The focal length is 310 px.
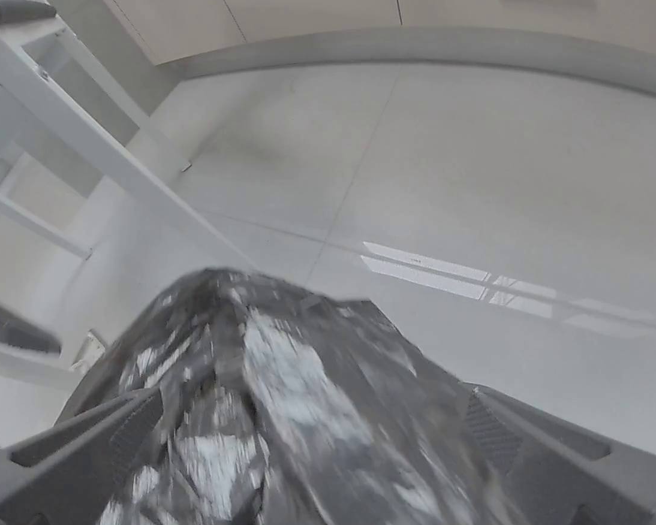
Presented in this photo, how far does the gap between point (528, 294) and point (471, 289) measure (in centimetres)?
7.2

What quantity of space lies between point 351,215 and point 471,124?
26.5 cm

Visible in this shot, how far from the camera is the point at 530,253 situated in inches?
14.27

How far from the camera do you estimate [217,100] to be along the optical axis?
0.761 m

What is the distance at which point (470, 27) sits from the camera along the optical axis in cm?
44.7

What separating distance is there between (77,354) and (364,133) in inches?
28.44

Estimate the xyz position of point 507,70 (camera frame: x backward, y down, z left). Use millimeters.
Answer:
(-505, -372, -367)

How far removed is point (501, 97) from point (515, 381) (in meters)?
0.470

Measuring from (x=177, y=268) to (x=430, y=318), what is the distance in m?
0.432

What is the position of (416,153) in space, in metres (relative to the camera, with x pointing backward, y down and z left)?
(-0.482, -0.175, -0.147)

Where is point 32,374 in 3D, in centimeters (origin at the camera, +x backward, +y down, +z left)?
(-31.5, 17.0, 41.1)

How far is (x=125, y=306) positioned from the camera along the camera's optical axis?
0.523 metres

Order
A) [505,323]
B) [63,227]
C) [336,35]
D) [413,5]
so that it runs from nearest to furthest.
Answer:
[505,323] → [413,5] → [336,35] → [63,227]

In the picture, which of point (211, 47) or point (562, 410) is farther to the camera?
point (211, 47)

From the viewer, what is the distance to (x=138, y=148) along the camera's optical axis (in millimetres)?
777

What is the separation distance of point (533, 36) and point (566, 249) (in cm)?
38.3

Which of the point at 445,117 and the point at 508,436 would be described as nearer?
the point at 508,436

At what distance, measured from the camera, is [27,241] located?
0.797 meters

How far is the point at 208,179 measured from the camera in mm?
612

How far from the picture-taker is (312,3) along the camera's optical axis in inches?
18.99

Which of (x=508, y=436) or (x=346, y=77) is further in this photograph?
(x=346, y=77)

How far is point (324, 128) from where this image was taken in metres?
0.574

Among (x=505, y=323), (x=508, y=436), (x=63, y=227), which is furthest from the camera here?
(x=63, y=227)
